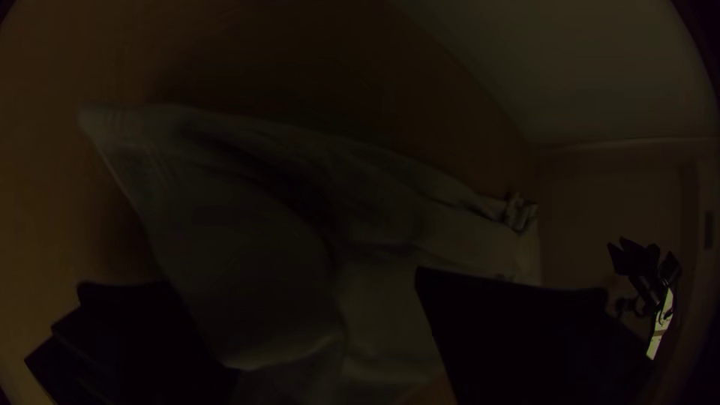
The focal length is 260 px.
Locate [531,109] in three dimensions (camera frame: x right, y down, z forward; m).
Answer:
(0.455, -0.235, 0.476)

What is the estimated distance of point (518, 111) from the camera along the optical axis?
48.3cm

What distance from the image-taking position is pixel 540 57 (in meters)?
0.29

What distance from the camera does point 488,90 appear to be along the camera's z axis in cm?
35.3

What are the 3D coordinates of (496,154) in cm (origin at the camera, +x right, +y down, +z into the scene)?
(22.0, -7.3, 32.2)

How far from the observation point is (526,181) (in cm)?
46.1

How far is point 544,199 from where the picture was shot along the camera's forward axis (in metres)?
0.62

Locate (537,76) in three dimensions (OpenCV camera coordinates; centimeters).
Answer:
(37.2, -24.9, 34.7)

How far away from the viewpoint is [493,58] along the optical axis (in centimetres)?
32.9

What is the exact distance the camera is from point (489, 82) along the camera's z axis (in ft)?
1.23

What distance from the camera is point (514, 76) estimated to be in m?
0.37

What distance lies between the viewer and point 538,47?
268 millimetres
